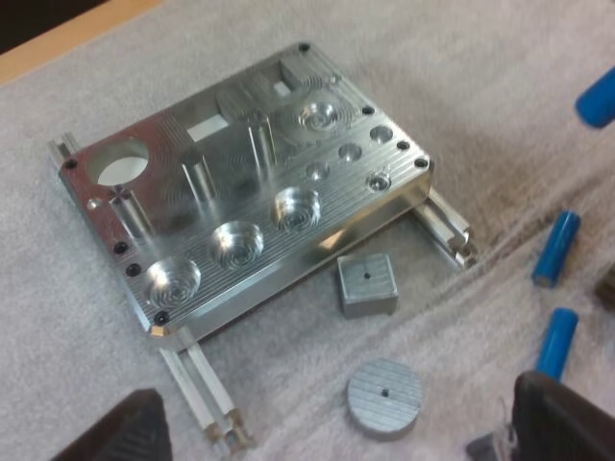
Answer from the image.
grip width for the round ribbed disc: 0.049 meters.
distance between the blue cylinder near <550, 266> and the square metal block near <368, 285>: 0.141 meters.
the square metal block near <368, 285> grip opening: 0.041 meters.
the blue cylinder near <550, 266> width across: 0.017 meters.
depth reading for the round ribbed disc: 0.389 meters.
